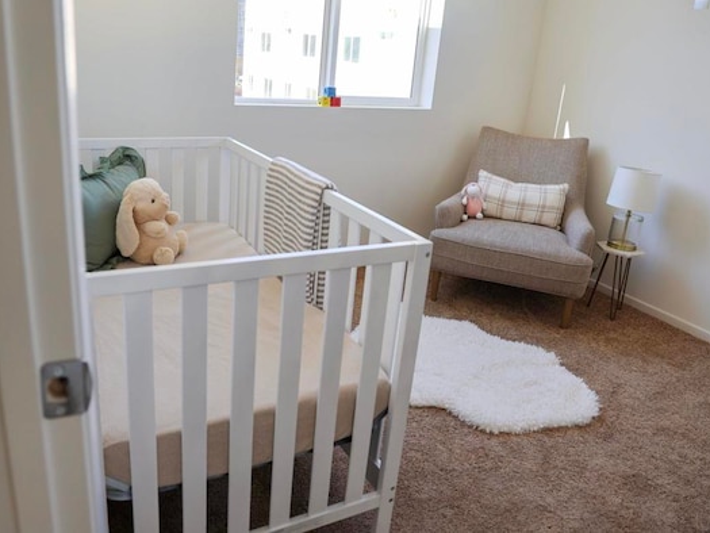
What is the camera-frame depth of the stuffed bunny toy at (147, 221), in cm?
198.9
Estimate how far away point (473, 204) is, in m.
3.277
